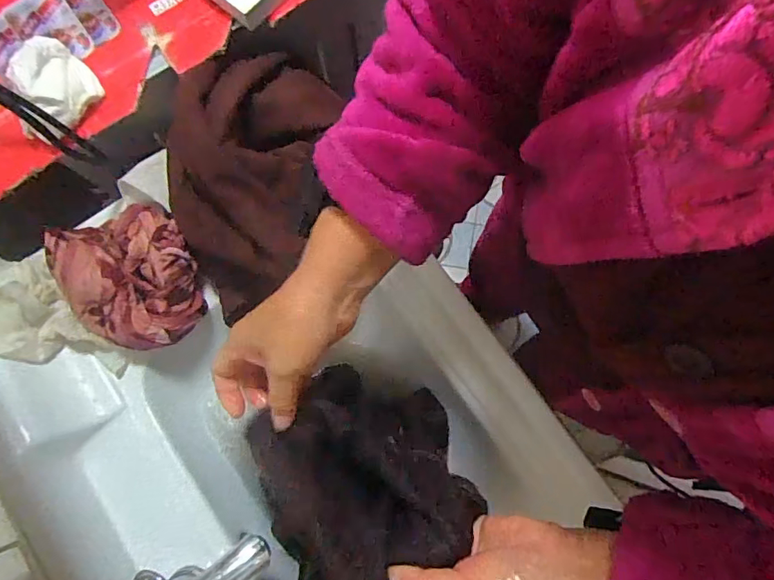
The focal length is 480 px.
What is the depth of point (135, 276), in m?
0.48
